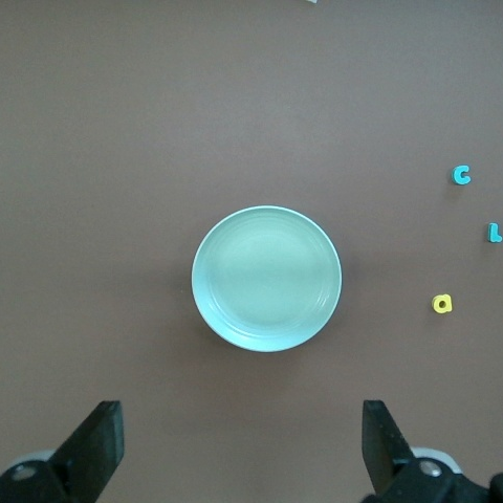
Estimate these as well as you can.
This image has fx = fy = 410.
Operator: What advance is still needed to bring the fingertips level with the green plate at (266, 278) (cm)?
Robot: roughly 39.3 cm
